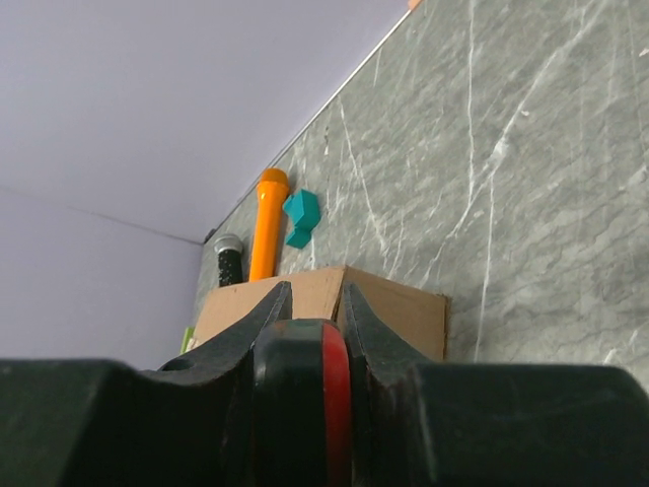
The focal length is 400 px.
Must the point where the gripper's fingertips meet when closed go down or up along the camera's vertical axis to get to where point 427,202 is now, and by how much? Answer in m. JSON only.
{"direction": "up", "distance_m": 0.054}

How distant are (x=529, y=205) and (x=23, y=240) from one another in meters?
0.897

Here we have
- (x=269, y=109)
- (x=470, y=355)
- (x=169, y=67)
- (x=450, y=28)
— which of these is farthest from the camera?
(x=269, y=109)

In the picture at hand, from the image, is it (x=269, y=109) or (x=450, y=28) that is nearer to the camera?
(x=450, y=28)

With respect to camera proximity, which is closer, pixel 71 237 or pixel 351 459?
pixel 351 459

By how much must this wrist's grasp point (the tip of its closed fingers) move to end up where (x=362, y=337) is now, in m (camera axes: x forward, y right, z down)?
(-0.056, 0.012, 0.004)

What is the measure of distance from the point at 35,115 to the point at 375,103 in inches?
22.30

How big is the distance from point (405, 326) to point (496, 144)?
0.542 ft

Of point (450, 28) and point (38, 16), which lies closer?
point (450, 28)

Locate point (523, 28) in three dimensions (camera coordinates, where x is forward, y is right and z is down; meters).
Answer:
(0.332, 0.162, -0.179)

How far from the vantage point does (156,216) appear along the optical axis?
91.0 centimetres

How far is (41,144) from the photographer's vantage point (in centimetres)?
70.6

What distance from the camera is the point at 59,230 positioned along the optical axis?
822 millimetres

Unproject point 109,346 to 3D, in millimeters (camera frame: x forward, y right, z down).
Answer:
(779, -440, 207)

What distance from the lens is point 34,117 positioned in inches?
25.78

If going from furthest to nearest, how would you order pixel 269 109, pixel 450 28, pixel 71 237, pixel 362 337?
pixel 71 237
pixel 269 109
pixel 450 28
pixel 362 337

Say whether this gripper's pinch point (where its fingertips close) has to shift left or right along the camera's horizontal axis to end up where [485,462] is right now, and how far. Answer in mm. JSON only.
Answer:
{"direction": "right", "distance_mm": 16}

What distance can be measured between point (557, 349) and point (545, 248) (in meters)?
0.065

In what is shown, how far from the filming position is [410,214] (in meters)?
0.380

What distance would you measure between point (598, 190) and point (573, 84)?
87 mm

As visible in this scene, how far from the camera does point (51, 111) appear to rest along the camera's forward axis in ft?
2.121

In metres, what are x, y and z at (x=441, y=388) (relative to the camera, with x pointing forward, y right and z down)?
(0.033, 0.009, 0.012)

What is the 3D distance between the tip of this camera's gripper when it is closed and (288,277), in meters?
0.159

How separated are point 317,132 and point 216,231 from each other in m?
0.417

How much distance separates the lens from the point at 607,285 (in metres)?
0.222

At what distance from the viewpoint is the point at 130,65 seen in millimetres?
583

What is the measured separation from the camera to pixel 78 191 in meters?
0.817
